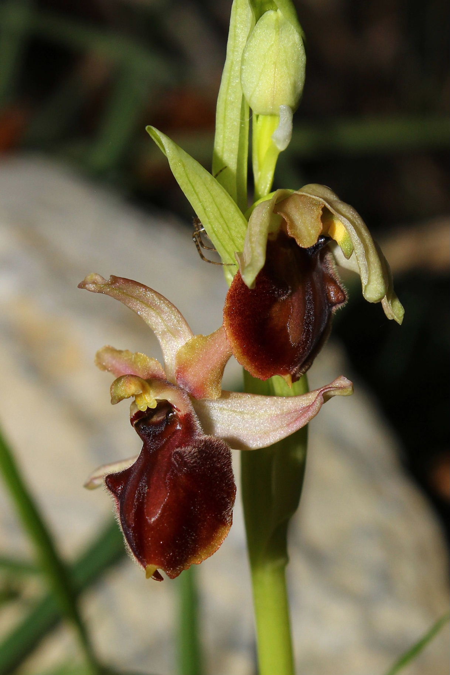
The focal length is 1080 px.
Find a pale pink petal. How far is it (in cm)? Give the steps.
Pixel: (263, 415)
Edges: (201, 426), (351, 392)
Apparent span = sqrt((351 - 201)^2 + (426 - 392)^2) = 154 px
True span ≈ 1.2 cm
Distance = focal length * true span / apparent span = 1080 * 1.2 / 154 = 8.4 cm
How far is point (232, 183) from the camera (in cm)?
8.3
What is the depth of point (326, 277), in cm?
8.2
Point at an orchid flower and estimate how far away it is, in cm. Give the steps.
Pixel: (184, 433)
Edges: (165, 298), (187, 568)
Apparent span = sqrt((187 - 165)^2 + (568 - 298)^2) = 271 px
True span ≈ 2.0 cm
Distance = focal length * true span / apparent span = 1080 * 2.0 / 271 = 8.0 cm
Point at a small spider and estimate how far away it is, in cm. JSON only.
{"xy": [201, 243], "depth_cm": 8.8}
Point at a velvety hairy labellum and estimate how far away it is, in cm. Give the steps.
Pixel: (174, 492)
Edges: (173, 406), (173, 577)
Apparent span = 577 - 406 = 171 px
True span ≈ 1.3 cm
Distance = focal length * true span / apparent span = 1080 * 1.3 / 171 = 8.2 cm
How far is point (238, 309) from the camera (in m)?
0.078
